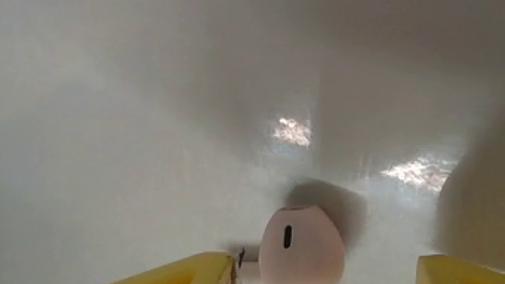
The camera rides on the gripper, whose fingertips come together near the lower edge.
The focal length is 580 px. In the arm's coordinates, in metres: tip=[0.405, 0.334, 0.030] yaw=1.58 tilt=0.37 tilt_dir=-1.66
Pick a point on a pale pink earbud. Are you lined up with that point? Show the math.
Pale pink earbud: at (302, 246)
Going straight down, the gripper lands at: (337, 260)
Gap right in the picture ≈ -0.006 m
Gap up in the picture ≈ 0.002 m
Picture right, in the arm's axes = (cos(yaw), sin(yaw)) = (cos(1.58), sin(1.58)) = (-0.009, 1.000)
Picture up, in the arm's axes = (-sin(yaw), cos(yaw)) = (-1.000, -0.009)
Move = gap right · picture right + gap up · picture up = -0.006 · (-0.009, 1.000) + 0.002 · (-1.000, -0.009) = (-0.002, -0.006) m
Target = tip + move = (0.405, 0.334) + (-0.002, -0.006) = (0.403, 0.328) m
Distance to move = √((-0.002)² + (-0.006)²) = 0.006 m
Lined up (within 0.02 m)? 0.006 < 0.02, so yes
